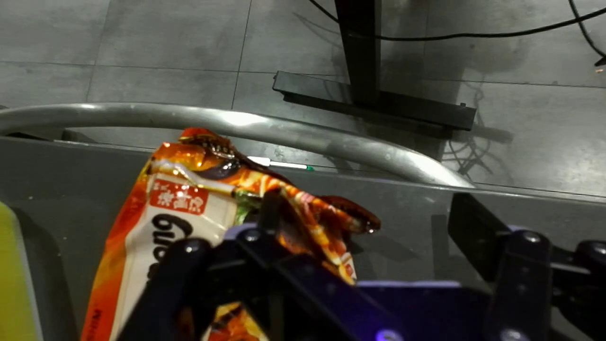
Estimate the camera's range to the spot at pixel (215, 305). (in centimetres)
I'd estimate 11 cm.
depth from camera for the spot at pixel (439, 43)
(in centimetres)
Looks like 110 cm.
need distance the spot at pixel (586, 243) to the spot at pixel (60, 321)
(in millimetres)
About 282 mm, straight-line.
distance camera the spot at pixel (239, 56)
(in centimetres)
It's 123 cm away.
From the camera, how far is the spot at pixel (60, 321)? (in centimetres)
Roughly 22 cm.
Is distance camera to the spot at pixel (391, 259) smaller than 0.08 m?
No
